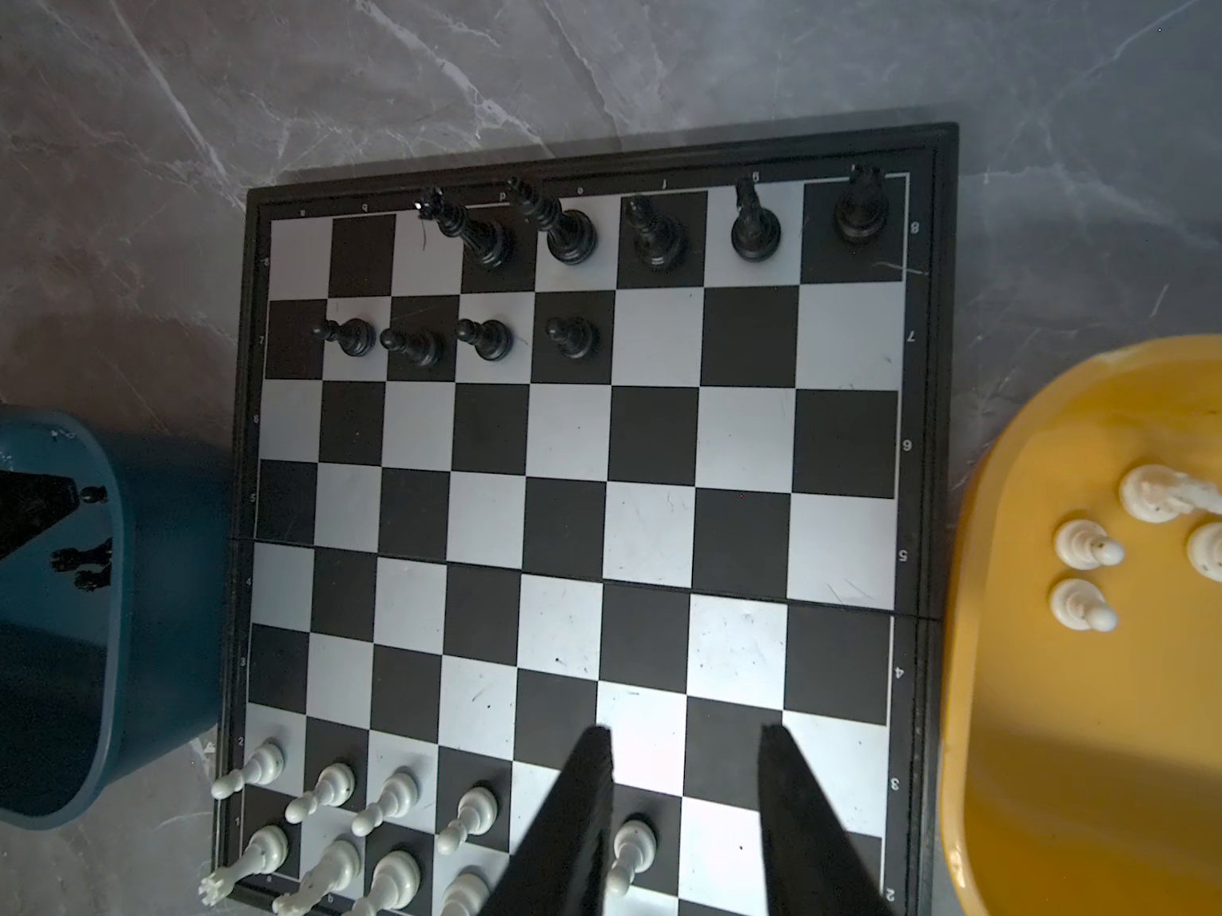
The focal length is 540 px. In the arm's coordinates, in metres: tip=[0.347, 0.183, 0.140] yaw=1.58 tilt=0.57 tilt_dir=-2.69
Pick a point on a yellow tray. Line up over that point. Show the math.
Yellow tray: at (1180, 771)
Spot straight below the gripper: (756, 606)
Offset right in the image ≈ 0.137 m
Offset up in the image ≈ -0.048 m
Image right, in the arm's axes = (cos(yaw), sin(yaw)) = (cos(1.58), sin(1.58)) = (-0.009, 1.000)
Image up, in the arm's axes = (-sin(yaw), cos(yaw)) = (-1.000, -0.009)
Move = offset right × image right + offset up × image up = 0.137 × (-0.009, 1.000) + (-0.048) × (-1.000, -0.009) = (0.047, 0.137) m
Goal = tip + move = (0.347, 0.183) + (0.047, 0.137) = (0.394, 0.320) m
Length of the move = √(0.047² + 0.137²) = 0.145 m
Lined up before moving (within 0.02 m)? 0.145 ≥ 0.02, so no
